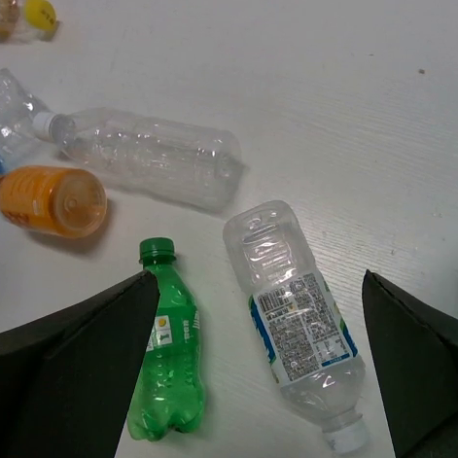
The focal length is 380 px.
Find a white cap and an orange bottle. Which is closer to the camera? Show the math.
White cap: pixel (347, 440), depth ~ 26.9 cm
Orange bottle: pixel (59, 201), depth ~ 32.4 cm
Compare the depths: 26.9 < 32.4
Closer: white cap
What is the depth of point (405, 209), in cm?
35.7
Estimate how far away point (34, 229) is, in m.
0.34
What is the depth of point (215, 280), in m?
0.36
